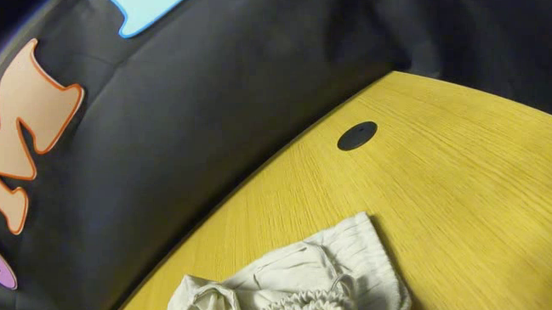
Which is the closer of the two, the tabletop at (x=537, y=239) or the spot at (x=392, y=83)? Format: JSON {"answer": "tabletop at (x=537, y=239)"}
I want to know how far the spot at (x=383, y=275) is from the camera. Use millimeters. Format: JSON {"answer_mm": 140}
The spot at (x=230, y=42) is how far from the camera in millimeters? Format: JSON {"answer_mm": 407}
What distance is the spot at (x=315, y=200) from the camera at in millimeters? Format: JSON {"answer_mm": 281}
Please determine how far apart the tabletop at (x=537, y=239) and the spot at (x=230, y=42) are. Use millimeters. Format: JSON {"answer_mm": 466}
